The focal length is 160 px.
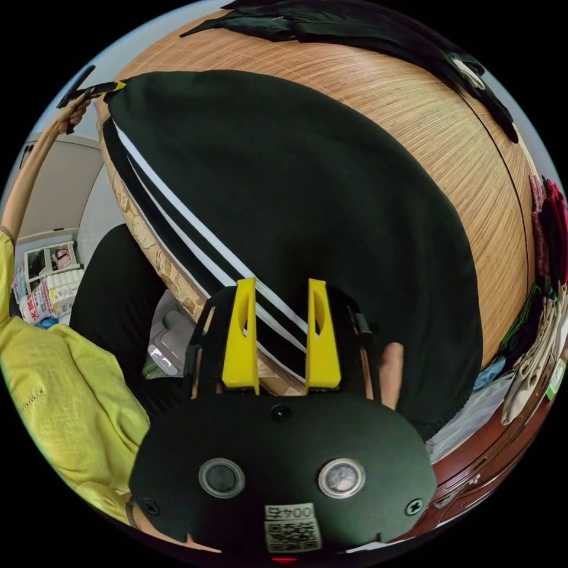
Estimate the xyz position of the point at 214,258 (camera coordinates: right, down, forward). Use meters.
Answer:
(-0.090, -0.038, 0.196)

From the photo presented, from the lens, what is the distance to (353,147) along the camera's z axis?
0.137 m

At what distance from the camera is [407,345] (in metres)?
0.189

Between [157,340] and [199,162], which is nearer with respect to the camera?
[199,162]

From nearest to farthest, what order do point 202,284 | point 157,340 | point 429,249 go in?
1. point 429,249
2. point 202,284
3. point 157,340

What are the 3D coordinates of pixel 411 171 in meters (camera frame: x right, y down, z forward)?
(0.148, -0.137, 0.129)

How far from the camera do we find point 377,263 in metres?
0.167

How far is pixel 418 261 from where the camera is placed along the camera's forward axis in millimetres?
156

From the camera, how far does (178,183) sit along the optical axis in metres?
0.177

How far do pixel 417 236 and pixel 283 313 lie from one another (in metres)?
0.187

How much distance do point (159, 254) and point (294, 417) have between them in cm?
29.5

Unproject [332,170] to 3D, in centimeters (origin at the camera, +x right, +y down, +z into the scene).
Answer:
(5.2, -12.8, 14.9)

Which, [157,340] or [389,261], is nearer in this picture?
[389,261]

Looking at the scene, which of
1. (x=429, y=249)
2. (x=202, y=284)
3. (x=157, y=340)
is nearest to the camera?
(x=429, y=249)

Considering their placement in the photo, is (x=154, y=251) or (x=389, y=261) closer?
(x=389, y=261)

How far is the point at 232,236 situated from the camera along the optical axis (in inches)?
7.30

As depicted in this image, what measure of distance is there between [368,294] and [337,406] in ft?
0.521

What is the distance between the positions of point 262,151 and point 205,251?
0.469 ft

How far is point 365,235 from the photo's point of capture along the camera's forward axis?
0.162 meters

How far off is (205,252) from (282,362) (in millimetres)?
187

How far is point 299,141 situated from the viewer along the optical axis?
144 millimetres

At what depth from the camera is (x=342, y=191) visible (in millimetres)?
153

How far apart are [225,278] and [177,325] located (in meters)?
1.096
